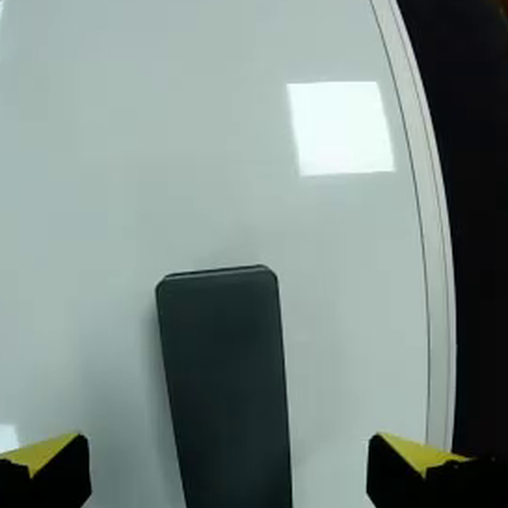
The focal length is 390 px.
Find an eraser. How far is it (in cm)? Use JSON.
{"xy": [226, 384], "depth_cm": 14.9}
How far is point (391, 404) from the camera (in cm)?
18.4
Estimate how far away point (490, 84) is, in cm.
17.1
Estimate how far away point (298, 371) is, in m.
0.18
